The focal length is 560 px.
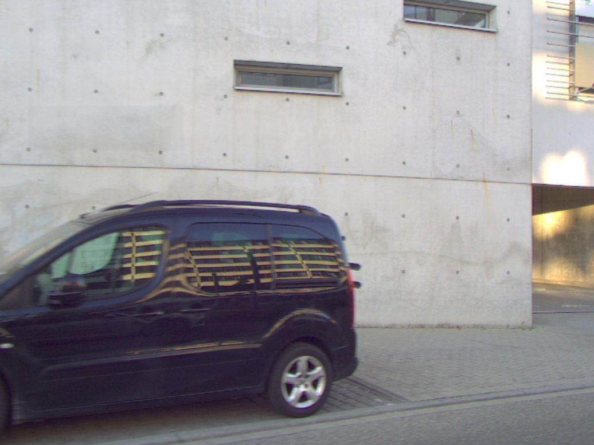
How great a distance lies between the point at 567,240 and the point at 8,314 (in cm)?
2371

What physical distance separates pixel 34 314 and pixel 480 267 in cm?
964

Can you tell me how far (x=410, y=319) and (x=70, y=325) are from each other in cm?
826

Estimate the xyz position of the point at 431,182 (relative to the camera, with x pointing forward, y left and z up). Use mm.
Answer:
(11411, -2587, 748)

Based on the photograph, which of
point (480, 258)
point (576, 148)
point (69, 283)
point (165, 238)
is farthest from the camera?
point (576, 148)

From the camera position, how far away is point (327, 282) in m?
5.00

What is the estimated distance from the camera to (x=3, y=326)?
369 cm

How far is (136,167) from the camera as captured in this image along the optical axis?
32.7 ft

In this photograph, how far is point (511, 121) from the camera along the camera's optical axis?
39.9ft

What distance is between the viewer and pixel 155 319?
418 centimetres

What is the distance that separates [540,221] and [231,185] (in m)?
18.0

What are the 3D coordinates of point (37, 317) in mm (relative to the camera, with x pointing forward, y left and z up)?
(3749, 1808, -636)

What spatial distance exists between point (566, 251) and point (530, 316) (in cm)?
1147

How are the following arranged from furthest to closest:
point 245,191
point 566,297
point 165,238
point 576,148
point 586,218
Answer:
point 586,218 → point 576,148 → point 566,297 → point 245,191 → point 165,238

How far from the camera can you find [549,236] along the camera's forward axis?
79.2 ft

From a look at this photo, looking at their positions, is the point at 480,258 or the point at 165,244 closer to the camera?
the point at 165,244

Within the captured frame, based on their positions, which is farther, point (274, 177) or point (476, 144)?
point (476, 144)

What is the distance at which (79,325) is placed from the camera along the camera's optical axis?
3928 millimetres

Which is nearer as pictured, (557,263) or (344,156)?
(344,156)

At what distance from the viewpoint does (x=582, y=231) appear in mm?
23448

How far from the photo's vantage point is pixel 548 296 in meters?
18.2

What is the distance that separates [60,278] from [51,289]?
0.54ft

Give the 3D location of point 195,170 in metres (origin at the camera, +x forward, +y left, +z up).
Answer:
(10.16, 1.87, 0.90)
